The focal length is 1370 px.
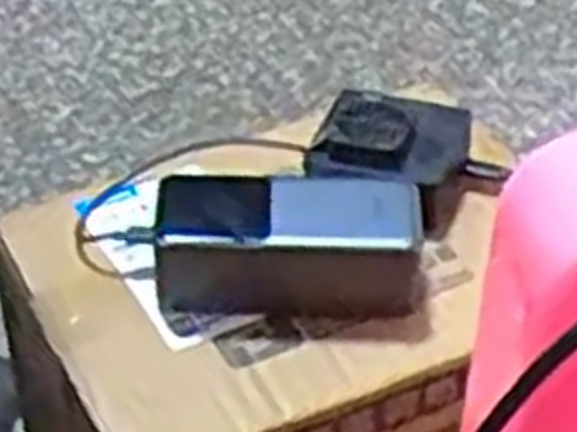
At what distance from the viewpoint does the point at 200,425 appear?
0.643 meters

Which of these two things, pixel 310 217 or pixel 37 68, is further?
pixel 37 68

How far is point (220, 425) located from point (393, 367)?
0.090m

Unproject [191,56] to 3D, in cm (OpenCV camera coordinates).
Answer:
(-9.7, -15.9, 136.8)

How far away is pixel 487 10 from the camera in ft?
4.633

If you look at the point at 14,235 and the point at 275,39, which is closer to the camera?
the point at 14,235

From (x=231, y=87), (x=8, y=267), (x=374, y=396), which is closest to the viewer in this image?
(x=374, y=396)

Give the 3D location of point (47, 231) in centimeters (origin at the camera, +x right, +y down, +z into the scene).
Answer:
(-13.1, 0.8, 74.6)

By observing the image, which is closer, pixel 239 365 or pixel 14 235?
pixel 239 365

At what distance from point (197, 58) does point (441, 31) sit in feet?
0.808

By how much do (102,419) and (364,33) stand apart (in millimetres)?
813

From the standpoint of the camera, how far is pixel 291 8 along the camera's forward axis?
4.739 feet

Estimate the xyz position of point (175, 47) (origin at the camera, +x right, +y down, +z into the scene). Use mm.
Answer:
(-113, -170, 1386)

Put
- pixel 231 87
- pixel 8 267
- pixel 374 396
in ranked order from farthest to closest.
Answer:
pixel 231 87, pixel 8 267, pixel 374 396

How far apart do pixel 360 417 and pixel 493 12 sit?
2.690 feet

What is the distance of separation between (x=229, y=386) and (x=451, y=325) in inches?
4.55

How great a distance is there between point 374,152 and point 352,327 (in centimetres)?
10.1

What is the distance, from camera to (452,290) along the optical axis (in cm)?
70.7

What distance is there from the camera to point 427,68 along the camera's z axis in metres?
1.339

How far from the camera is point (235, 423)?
0.647 metres

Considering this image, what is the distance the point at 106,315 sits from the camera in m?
0.701

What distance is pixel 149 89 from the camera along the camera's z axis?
1346mm

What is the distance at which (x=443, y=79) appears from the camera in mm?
1324
